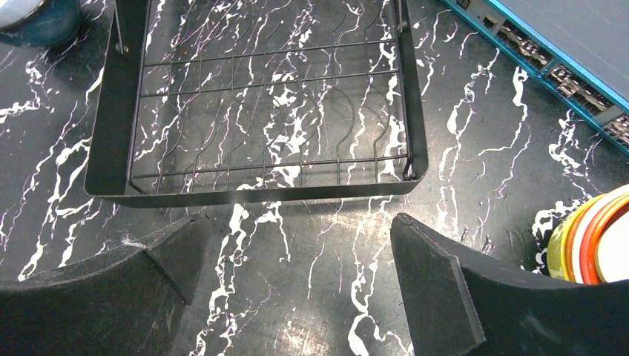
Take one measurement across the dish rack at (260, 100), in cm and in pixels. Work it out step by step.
Real size ≈ 29.7 cm
Edges: (99, 103), (420, 103)
Size in the image = 420 - 99 = 321 px
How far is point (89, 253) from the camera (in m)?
0.329
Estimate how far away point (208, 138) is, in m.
0.349
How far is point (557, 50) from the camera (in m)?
0.290
